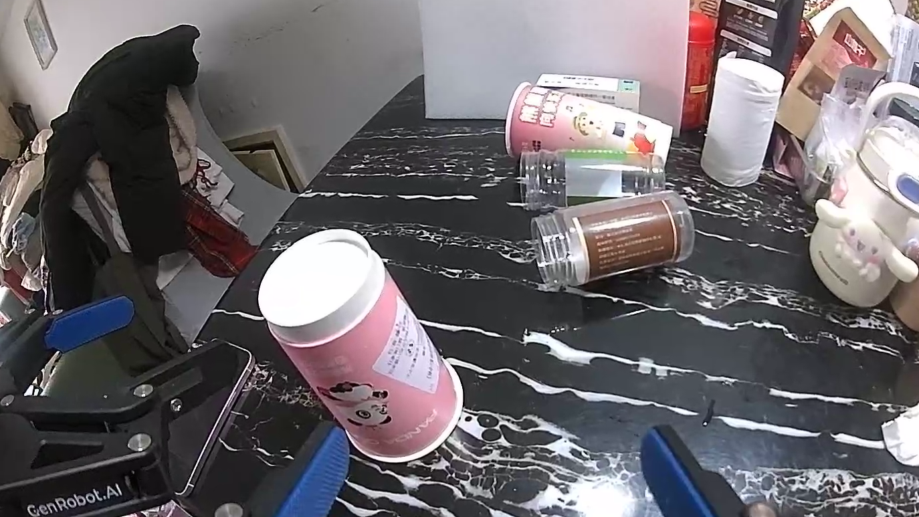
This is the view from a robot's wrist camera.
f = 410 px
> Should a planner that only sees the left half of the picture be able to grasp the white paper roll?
No.
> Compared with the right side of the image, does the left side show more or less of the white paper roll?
Less.
